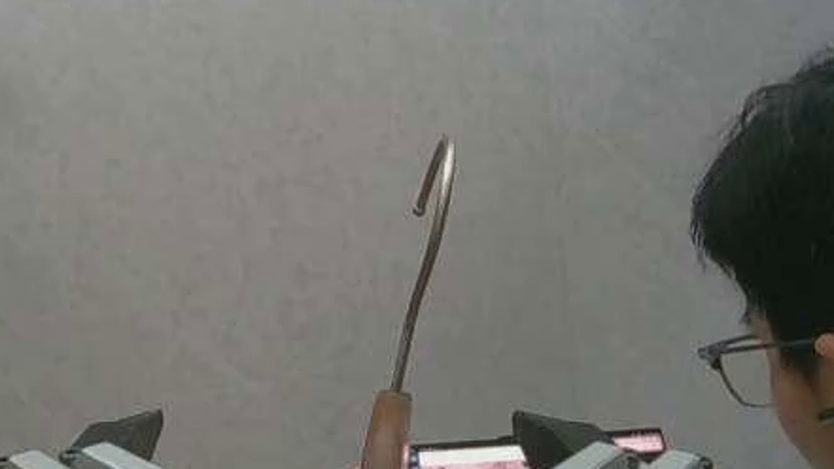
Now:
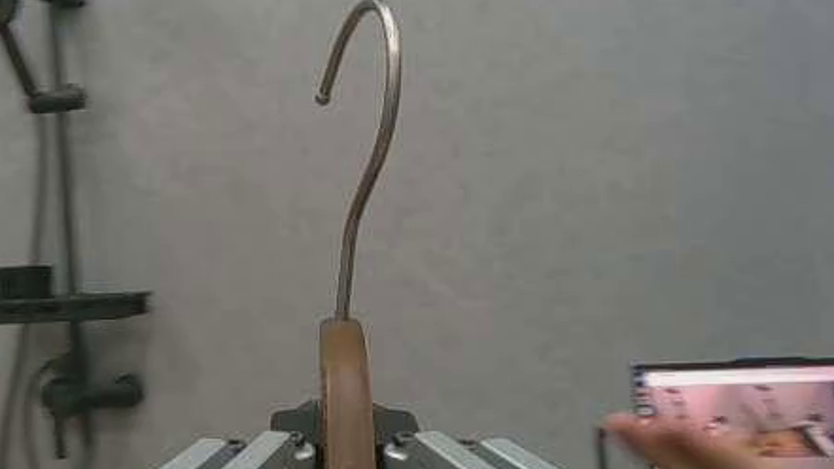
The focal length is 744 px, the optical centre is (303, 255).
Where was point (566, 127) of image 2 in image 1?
[349, 209]
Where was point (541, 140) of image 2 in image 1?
[326, 221]
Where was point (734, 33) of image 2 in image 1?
[499, 127]
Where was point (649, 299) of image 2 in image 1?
[429, 380]
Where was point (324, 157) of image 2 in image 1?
[107, 232]
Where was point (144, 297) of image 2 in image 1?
out of view
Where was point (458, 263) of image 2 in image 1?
[244, 344]
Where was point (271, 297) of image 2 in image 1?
[45, 381]
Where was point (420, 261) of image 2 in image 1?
[205, 342]
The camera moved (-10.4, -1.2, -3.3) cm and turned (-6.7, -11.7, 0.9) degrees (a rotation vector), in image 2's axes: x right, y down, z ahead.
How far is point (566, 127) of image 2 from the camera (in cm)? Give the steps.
Match in image 1: (349, 209)
Lens distortion: small
Corrected for the turn = (349, 209) rotated by (6.7, 11.7, -0.9) degrees = (506, 115)
Disparity in x = 506 − 566 = -60 px
Pixels from centre = 506 − 303 = 203 px
Depth = (focal length × move right − pixels from centre × move ahead) ÷ disparity = (744 × (-10.4) − 203 × (-3.3)) ÷ (-60) = (-7737.6 − (-669.9)) ÷ (-60) = -7067.7 ÷ (-60) = 117.8 cm
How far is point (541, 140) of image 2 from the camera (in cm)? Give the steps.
Match in image 1: (326, 221)
Lens distortion: small
Corrected for the turn = (326, 221) rotated by (6.7, 11.7, -0.9) degrees = (481, 129)
Disparity in x = 481 − 541 = -60 px
Pixels from centre = 481 − 303 = 178 px
Depth = (focal length × move right − pixels from centre × move ahead) ÷ disparity = (744 × (-10.4) − 178 × (-3.3)) ÷ (-60) = (-7737.6 − (-587.4)) ÷ (-60) = -7150.2 ÷ (-60) = 119.2 cm
